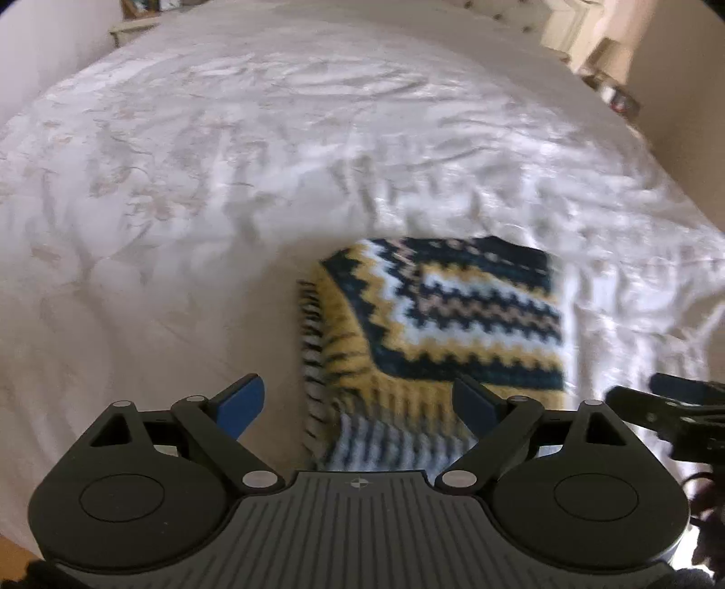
distance the spot at pixel <87, 416> and the whole bed at <226, 181>
Report lengths in cm. Roughly is fine. Spell it out.
Twenty-six centimetres
camera to the whole bed at <226, 181> distance pls
Report lengths in cm. Roughly is fine. Spell it out.
Thirty-two centimetres
please estimate depth for the spot at pixel <563, 210>
Report lengths in cm. Roughly is fine. Spell it out.
Forty-one centimetres
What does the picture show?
A gripper is held over a bed with a white cover, where a folded knit garment with navy, yellow and white zigzags is lying.
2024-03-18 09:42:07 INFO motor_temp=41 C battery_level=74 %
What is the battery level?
The battery level is 74%.
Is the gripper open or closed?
The gripper is open.
